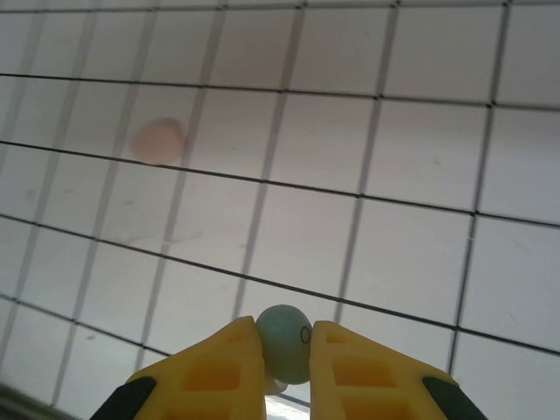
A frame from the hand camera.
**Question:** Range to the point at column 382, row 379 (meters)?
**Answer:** 0.068

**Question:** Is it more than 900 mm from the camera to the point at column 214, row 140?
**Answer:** No

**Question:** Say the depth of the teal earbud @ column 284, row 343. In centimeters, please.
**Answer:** 8.5

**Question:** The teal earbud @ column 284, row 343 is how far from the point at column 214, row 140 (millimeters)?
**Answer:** 331

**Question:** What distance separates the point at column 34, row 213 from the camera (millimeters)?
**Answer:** 451

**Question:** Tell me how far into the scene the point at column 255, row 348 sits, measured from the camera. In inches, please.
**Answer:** 2.9

